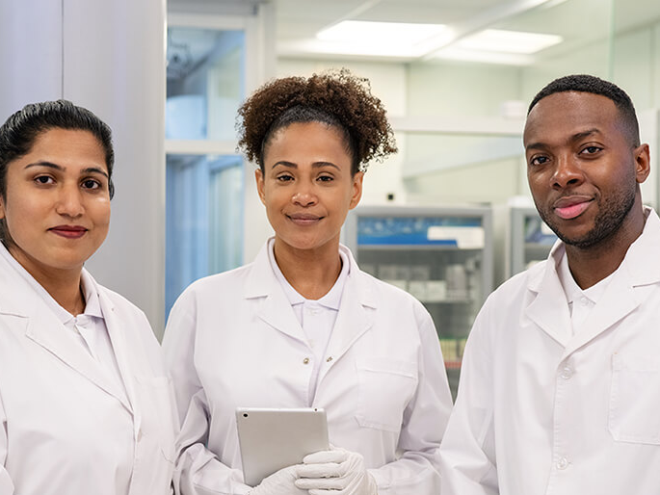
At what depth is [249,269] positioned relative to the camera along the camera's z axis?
6.66 feet

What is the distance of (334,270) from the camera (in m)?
2.01

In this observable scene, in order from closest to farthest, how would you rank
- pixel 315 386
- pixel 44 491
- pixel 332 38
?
pixel 44 491
pixel 315 386
pixel 332 38

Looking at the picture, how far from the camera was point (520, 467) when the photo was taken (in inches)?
61.1

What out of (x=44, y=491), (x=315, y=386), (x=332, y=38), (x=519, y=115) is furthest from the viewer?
(x=332, y=38)

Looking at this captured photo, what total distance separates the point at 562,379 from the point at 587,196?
1.12 ft

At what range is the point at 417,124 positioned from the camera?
15.5ft

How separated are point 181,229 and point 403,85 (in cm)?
283

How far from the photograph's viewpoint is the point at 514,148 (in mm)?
5164

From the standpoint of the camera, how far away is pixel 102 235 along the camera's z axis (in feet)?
5.20

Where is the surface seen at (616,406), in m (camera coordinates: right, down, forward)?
(0.51, 0.28, 1.48)

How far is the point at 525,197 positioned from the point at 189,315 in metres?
3.47

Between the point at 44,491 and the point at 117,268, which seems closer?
the point at 44,491

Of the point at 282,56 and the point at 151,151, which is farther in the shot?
the point at 282,56

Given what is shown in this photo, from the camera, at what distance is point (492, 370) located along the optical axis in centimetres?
172

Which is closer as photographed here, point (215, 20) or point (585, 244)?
point (585, 244)

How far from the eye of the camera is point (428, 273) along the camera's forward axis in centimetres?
491

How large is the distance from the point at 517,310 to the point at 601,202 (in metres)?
0.30

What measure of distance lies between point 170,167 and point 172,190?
0.16 m

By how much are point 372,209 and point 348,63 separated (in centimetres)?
294

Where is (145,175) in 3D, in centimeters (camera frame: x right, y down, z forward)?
(-47, -18, 212)

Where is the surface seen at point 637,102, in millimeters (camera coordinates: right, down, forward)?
(1814, -856, 4907)

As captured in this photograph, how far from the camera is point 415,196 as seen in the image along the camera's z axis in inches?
216
